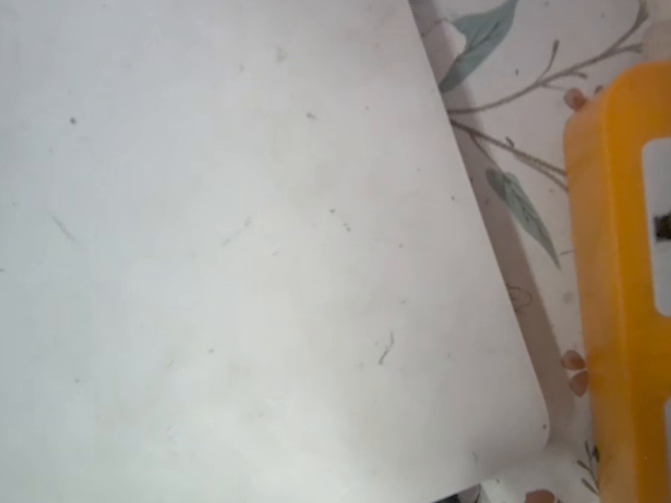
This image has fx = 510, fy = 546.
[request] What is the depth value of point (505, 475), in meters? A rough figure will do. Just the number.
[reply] 0.13
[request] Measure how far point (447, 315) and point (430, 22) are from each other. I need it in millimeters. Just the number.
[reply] 69
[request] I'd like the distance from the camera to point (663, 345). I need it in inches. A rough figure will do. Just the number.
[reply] 4
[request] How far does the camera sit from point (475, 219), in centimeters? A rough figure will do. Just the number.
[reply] 11
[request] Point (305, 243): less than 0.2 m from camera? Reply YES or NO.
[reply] YES
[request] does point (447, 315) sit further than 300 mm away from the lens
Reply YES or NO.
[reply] NO
